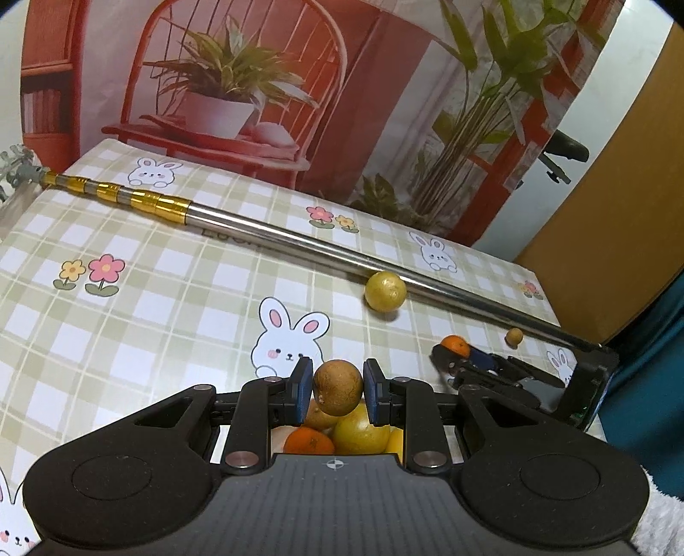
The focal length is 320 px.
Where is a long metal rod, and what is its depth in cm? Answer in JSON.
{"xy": [176, 209], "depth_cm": 32.0}
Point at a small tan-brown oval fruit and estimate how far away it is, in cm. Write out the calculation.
Pixel: (338, 385)
Endpoints: (337, 359), (337, 416)
Size in pixels = 416 - 359 = 57 px
True size ≈ 2.5 cm
Depth = focal length · true size / size in pixels = 320 · 2.5 / 57 = 14.0 cm
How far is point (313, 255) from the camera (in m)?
0.360
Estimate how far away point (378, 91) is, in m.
0.504
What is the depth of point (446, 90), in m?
0.502
